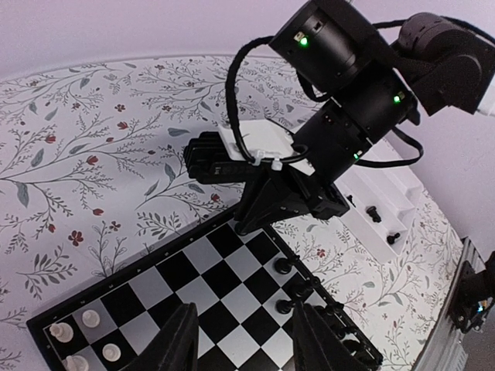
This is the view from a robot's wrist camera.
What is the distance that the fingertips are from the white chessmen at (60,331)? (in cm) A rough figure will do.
It's 18 cm.
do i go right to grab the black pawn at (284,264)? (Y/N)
Y
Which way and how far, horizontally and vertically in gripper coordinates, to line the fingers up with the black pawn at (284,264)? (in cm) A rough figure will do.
It's 4 cm to the right and 12 cm down in the gripper's frame.
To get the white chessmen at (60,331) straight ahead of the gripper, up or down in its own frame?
It's down in the gripper's frame.
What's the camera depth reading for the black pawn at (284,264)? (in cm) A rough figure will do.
28 cm from the camera.
